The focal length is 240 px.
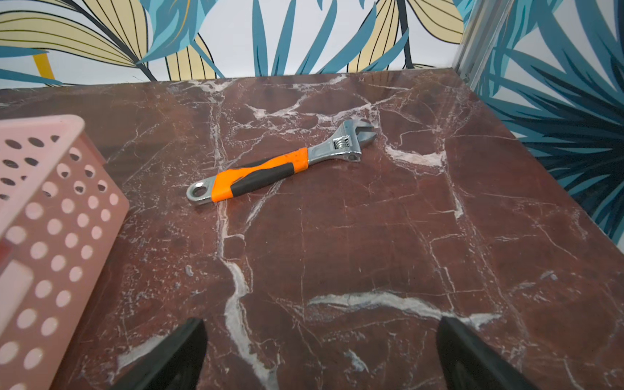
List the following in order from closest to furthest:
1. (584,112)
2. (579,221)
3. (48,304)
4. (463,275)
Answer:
(48,304), (463,275), (579,221), (584,112)

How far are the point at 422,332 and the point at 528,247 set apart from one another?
118mm

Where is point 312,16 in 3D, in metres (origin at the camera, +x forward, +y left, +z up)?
(0.366, -0.001, 0.252)

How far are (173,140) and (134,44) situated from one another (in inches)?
8.13

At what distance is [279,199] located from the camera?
23.3cm

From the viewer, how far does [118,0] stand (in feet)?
1.109

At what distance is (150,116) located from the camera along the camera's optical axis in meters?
0.322

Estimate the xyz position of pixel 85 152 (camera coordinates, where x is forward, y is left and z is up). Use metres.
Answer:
(0.176, 0.158, 0.028)

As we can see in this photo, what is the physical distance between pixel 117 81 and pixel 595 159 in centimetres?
66.3

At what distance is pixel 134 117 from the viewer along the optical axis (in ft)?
1.055

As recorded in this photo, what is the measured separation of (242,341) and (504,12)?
50.7cm

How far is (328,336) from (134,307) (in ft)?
0.448

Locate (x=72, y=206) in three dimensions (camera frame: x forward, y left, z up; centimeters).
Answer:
(16.7, 15.8, -0.7)

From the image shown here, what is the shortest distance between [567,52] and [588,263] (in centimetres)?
23.7

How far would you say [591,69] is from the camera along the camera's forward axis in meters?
0.251

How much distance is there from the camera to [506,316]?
16.5 cm

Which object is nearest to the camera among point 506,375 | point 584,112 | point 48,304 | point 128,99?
point 506,375

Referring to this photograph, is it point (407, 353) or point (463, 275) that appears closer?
point (407, 353)

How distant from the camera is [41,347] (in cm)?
14.3

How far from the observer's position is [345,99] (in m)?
0.337

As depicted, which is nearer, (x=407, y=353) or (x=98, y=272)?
(x=407, y=353)

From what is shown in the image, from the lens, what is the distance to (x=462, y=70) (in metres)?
0.409

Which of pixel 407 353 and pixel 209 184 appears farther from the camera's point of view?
pixel 209 184
